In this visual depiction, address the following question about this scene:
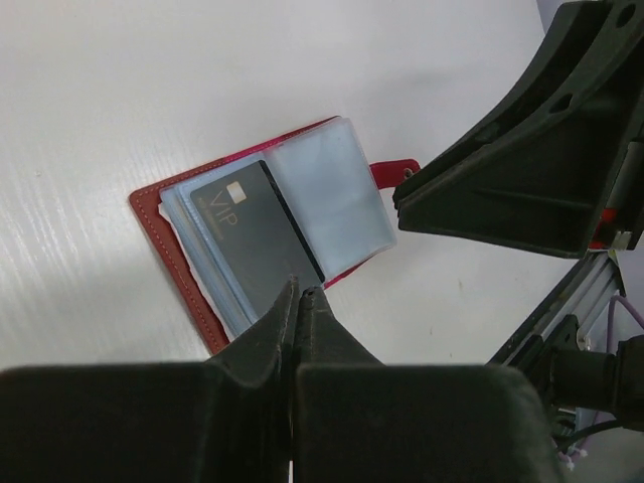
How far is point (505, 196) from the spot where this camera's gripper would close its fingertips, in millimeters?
97

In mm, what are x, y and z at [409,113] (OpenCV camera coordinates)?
(75, -118, 349)

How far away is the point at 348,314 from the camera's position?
0.916 feet

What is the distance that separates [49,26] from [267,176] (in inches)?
4.91

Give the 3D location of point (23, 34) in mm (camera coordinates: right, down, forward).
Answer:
(-137, -96, 178)

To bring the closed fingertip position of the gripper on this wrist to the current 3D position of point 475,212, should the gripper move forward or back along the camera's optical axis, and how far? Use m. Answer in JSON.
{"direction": "forward", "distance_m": 0.027}

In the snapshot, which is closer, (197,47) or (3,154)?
(3,154)

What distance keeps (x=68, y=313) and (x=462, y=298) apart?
0.312 metres

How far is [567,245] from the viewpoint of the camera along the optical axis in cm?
17.1

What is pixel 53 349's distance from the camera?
0.562ft

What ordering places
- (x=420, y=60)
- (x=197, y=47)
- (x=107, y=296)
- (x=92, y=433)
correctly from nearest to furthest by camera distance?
(x=92, y=433) < (x=107, y=296) < (x=197, y=47) < (x=420, y=60)

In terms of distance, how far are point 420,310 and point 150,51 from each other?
0.864 ft

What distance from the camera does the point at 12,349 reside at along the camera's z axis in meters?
0.163

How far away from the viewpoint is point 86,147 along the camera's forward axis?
188 millimetres

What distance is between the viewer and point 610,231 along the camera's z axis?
0.546ft

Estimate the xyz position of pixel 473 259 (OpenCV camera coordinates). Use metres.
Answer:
(0.147, 0.013, 0.388)

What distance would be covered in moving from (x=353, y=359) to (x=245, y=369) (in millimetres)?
22

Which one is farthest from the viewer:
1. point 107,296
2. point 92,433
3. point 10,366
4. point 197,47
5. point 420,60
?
point 420,60

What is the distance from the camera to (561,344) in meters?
0.479

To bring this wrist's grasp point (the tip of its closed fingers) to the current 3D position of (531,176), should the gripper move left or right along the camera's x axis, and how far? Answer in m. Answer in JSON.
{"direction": "right", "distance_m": 0.094}

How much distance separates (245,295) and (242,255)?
0.022m

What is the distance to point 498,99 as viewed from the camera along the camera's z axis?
46.0cm

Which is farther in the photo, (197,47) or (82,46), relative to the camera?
(197,47)

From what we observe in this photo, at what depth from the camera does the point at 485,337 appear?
38.7cm

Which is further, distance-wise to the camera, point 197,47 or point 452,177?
point 197,47

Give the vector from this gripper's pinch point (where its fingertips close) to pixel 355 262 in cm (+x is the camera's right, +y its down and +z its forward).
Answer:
(2.8, -0.8, 12.3)

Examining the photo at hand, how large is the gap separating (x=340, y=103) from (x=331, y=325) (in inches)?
9.24
